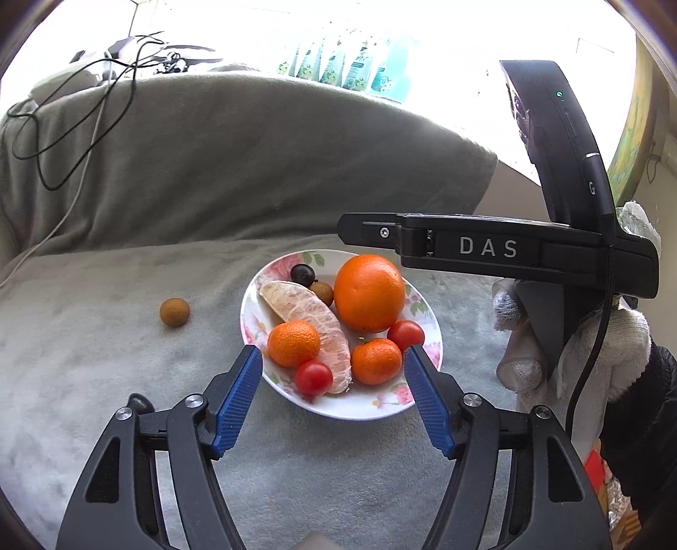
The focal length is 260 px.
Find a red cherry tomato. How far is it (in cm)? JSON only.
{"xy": [313, 379], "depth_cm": 15.6}
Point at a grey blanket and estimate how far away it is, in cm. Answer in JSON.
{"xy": [243, 170], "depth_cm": 27.2}
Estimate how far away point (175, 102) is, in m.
0.184
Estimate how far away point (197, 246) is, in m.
0.271
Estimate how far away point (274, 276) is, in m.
0.237
